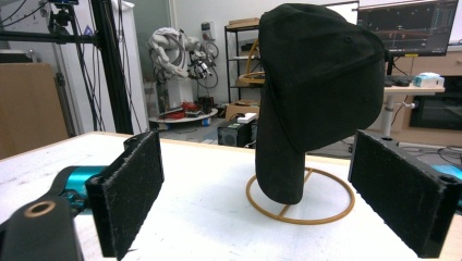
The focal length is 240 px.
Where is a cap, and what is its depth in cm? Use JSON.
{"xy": [313, 82], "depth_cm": 23.7}
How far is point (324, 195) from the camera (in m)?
0.354
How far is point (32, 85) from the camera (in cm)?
149.1
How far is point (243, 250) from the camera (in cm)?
26.1
